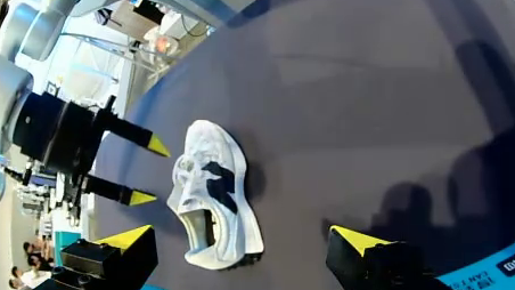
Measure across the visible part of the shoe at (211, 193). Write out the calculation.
Real size: about 13.4 cm
Edges: (167, 203), (243, 187)
Apparent size = sqrt((243 - 167)^2 + (203 - 187)^2) = 78 px
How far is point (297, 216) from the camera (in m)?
0.350
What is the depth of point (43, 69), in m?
1.544
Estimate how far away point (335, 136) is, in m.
0.341
